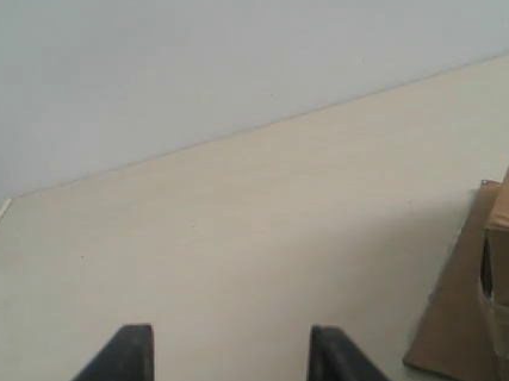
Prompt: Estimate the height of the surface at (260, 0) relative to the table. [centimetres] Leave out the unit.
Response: 13.7

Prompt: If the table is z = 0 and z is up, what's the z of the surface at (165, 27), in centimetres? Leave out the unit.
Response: 14.4

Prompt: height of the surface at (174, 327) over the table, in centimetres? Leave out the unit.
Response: 0.0

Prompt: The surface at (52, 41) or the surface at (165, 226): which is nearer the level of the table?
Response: surface at (165, 226)

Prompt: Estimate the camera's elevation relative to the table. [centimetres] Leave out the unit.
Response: 27.6

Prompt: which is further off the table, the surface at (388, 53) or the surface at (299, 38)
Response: surface at (299, 38)

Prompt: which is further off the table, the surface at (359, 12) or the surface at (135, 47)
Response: surface at (135, 47)

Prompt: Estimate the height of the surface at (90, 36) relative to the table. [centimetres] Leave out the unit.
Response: 16.0

